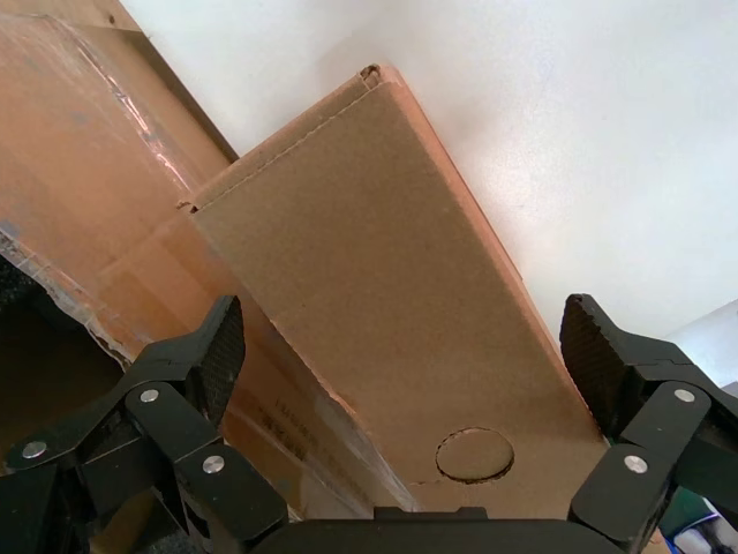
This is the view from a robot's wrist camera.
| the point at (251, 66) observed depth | 30.0 cm |
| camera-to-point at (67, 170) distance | 18.1 cm |
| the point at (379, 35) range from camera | 29.5 cm |
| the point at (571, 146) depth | 33.2 cm |
